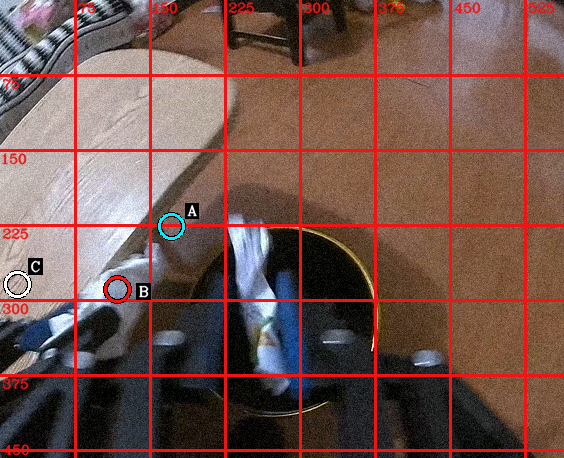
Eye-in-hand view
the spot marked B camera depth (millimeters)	153
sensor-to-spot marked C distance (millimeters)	210
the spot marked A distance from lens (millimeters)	748
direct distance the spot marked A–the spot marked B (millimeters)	628
